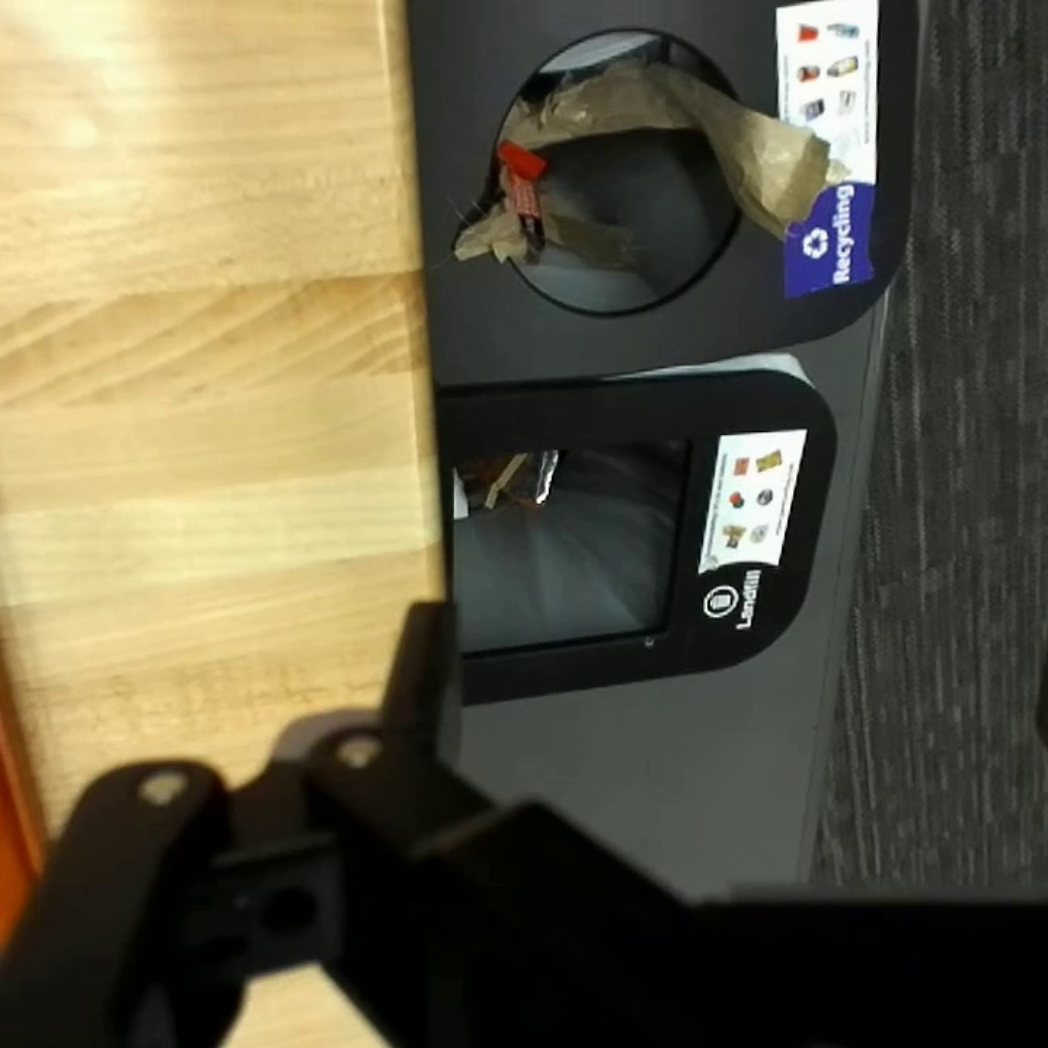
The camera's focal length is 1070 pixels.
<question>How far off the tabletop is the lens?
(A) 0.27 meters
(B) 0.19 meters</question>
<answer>(A)</answer>
